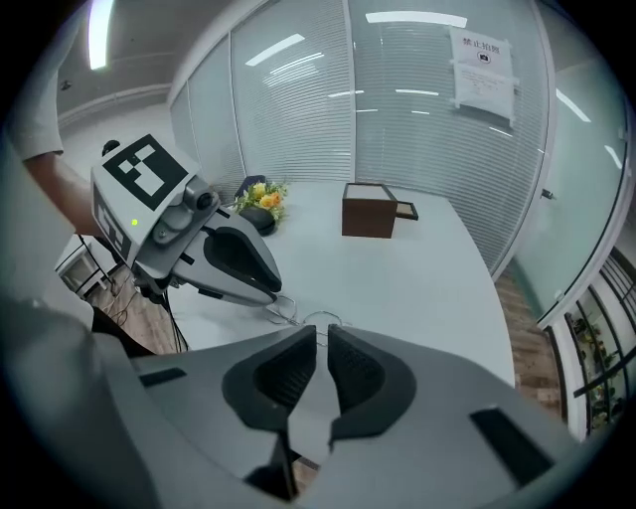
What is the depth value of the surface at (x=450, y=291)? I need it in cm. Around 21.5 cm.
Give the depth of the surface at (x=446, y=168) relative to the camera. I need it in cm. Around 59.5 cm.
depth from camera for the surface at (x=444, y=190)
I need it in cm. Around 65.9 cm.
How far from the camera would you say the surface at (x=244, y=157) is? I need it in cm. Around 120.1 cm.
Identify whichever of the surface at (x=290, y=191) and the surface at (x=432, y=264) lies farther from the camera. The surface at (x=290, y=191).
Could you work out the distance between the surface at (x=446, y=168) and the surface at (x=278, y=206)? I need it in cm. Around 86.2 cm.
